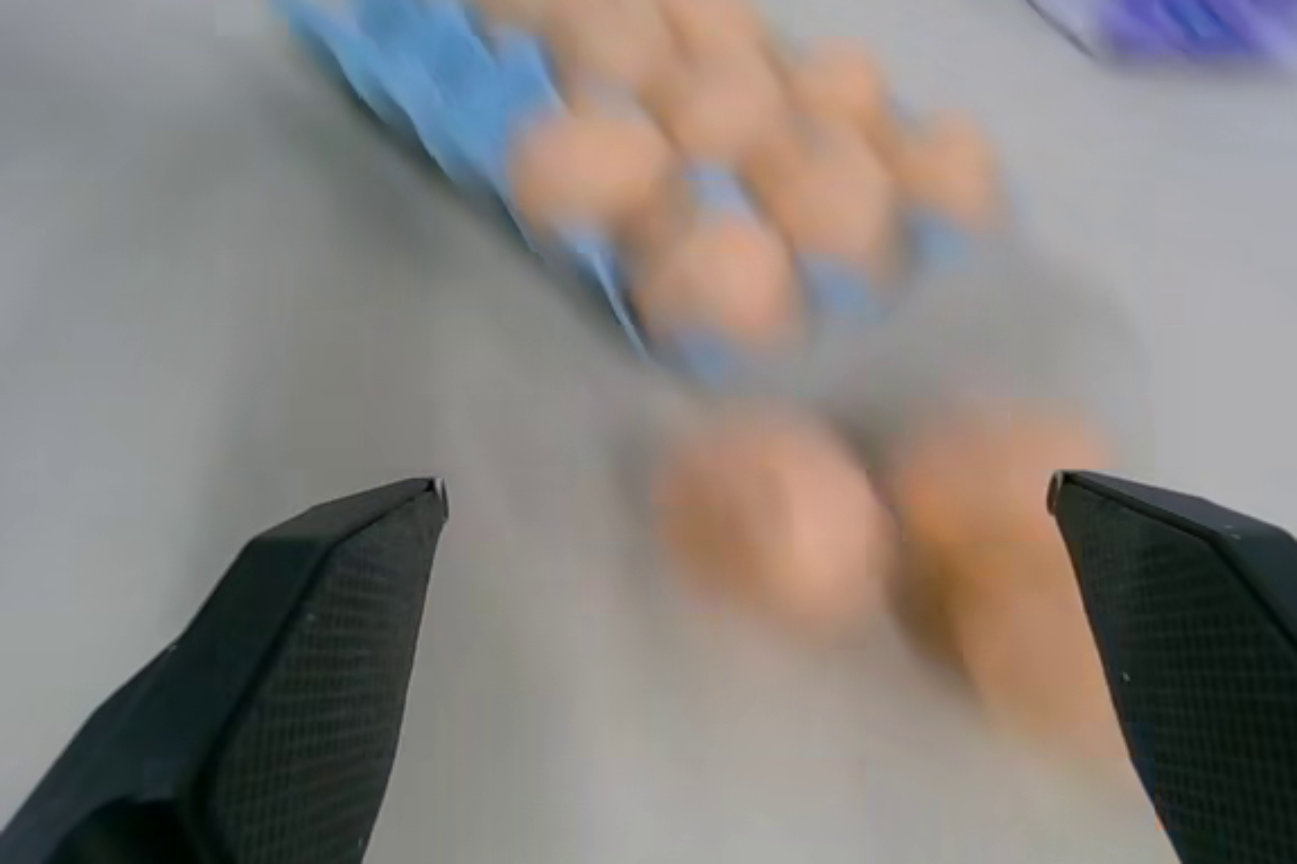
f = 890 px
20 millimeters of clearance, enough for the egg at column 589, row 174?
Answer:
no
